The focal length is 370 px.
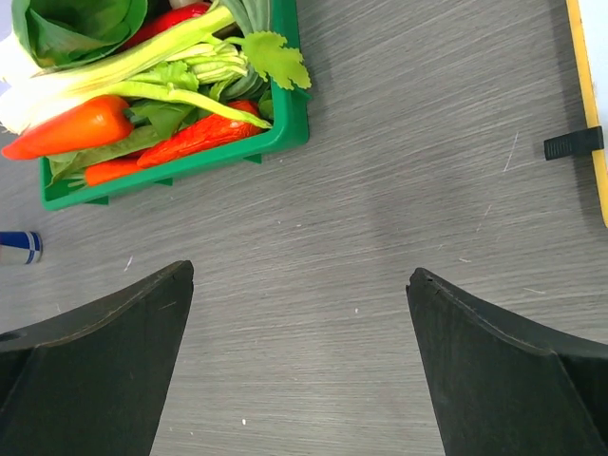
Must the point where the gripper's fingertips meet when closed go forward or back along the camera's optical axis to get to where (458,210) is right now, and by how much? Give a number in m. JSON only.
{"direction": "forward", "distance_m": 0.122}

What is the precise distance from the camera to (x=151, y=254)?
0.443 metres

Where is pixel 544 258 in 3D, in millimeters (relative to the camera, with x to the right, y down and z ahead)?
(158, 21, 244)

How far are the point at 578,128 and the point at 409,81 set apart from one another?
0.391ft

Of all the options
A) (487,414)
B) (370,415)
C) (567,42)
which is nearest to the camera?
(487,414)

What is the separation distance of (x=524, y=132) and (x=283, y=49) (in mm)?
181

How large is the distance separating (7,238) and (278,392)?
474 mm

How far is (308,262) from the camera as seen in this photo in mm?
334

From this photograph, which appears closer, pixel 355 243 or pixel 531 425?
pixel 531 425

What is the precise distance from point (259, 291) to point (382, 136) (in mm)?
183

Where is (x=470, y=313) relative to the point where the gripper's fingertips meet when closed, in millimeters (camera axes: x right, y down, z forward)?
(44, 4, -56)

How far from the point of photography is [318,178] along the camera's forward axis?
33.0 cm

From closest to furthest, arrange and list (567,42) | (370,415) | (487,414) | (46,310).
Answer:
(487,414) → (567,42) → (370,415) → (46,310)

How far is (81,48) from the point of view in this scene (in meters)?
0.291

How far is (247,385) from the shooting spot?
36.7 cm

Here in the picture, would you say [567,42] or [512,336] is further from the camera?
[567,42]

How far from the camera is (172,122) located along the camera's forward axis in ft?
1.073

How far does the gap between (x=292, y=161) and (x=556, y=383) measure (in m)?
0.301

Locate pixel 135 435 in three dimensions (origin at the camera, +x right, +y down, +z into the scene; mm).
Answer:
(-46, 57, 100)

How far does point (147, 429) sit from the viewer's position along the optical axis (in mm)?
108

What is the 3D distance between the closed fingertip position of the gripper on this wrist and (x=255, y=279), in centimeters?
22.2

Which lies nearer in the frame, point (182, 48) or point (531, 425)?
point (531, 425)

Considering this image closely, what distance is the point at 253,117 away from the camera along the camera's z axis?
0.290 meters

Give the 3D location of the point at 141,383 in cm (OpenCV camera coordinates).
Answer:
(-4.6, 4.4, 10.3)

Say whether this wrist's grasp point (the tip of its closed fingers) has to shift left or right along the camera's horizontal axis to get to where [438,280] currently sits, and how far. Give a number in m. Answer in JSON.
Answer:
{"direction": "right", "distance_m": 0.046}

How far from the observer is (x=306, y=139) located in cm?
32.9

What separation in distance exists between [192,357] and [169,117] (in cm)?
25.4
